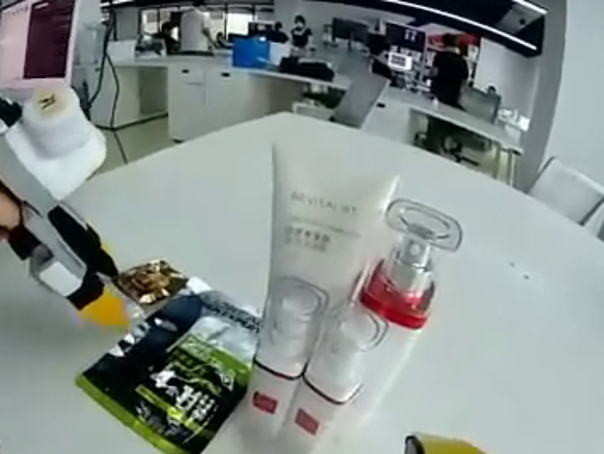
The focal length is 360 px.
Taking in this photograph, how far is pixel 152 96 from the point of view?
332.3 centimetres

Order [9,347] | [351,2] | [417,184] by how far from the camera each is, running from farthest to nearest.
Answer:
[351,2], [417,184], [9,347]

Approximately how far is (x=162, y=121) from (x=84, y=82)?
38.35 inches

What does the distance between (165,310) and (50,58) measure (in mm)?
532

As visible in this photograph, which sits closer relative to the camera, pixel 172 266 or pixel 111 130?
pixel 172 266

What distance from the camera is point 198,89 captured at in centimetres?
267.2

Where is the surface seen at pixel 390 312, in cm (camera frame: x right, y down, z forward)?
(4.4, 3.9, 16.7)

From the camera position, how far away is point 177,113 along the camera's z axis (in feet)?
9.345

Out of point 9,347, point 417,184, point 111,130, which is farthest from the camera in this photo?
point 111,130

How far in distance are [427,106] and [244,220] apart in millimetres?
2413

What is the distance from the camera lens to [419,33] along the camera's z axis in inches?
166.74

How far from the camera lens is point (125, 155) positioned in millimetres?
2604

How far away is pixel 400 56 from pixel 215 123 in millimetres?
3076

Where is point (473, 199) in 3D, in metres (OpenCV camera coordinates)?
(0.398, -0.074, 0.759)

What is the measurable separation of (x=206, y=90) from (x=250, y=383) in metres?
2.812

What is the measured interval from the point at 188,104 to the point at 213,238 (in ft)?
8.807

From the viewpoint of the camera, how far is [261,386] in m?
0.182

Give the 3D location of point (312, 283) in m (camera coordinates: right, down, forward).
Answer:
(0.005, 0.028, 0.182)

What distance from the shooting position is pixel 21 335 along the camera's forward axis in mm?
235

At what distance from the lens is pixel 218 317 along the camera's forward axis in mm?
306

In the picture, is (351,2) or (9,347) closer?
(9,347)

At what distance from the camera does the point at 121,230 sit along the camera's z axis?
0.412m

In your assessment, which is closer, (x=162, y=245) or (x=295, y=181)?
(x=295, y=181)
